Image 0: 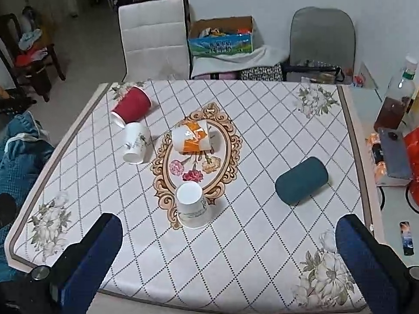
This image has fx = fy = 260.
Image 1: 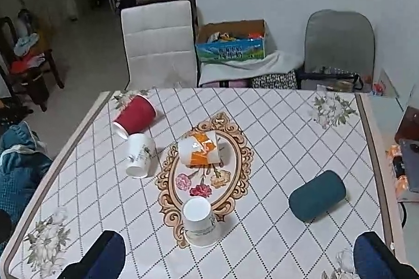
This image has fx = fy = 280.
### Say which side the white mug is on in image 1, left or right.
left

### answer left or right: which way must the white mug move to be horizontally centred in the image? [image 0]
right

